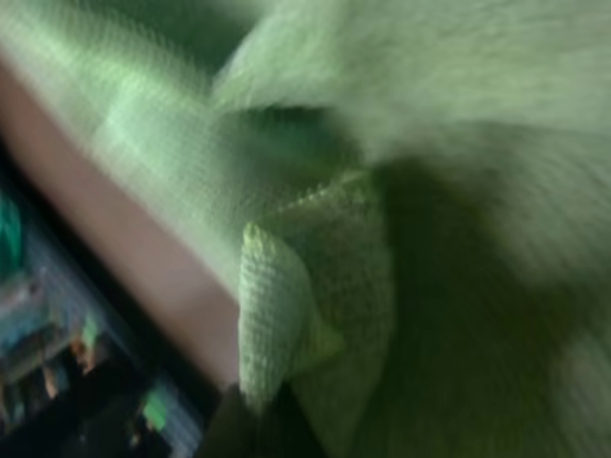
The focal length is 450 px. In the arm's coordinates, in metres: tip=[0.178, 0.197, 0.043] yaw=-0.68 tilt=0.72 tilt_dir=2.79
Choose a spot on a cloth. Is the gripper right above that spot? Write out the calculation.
Cloth: pixel (464, 279)
Where the gripper would land: (351, 306)
Offset right in the picture ≈ 0.021 m
Offset up in the picture ≈ 0.009 m
Picture right, in the arm's axes = (cos(yaw), sin(yaw)) = (cos(-0.68), sin(-0.68)) = (0.778, -0.629)
Picture up, in the arm's axes = (-sin(yaw), cos(yaw)) = (0.629, 0.778)
Move = offset right · picture right + offset up · picture up = 0.021 · (0.778, -0.629) + 0.009 · (0.629, 0.778) = (0.022, -0.006) m
Goal = tip + move = (0.178, 0.197) + (0.022, -0.006) = (0.200, 0.191) m
Distance to move = √(0.022² + (-0.006)²) = 0.023 m
Lined up (within 0.02 m)? 0.023 ≥ 0.02, so no
